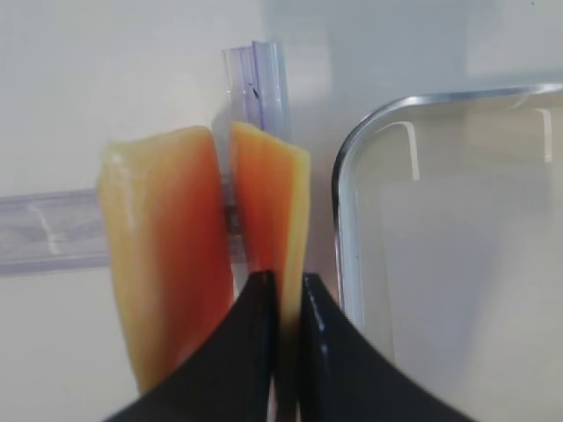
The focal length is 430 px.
Along the camera's viewing axis, the point at (228,265) is 6.5 inches out.
Looking at the point at (502,338) and the point at (277,34), what sits nearer the lens is the point at (277,34).
The distance from the camera to the tray at (339,221) comes out to 7.2 inches.
